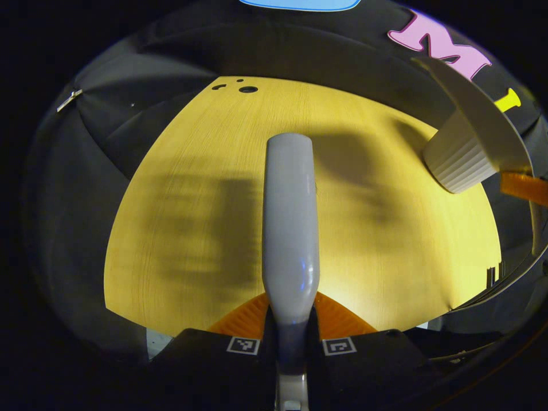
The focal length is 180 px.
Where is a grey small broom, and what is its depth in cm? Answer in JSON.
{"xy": [290, 218], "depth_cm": 10.9}
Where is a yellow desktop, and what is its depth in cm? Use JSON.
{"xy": [196, 172], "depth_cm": 26.5}
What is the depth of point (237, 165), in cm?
28.3
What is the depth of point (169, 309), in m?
0.167
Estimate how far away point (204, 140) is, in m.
0.297
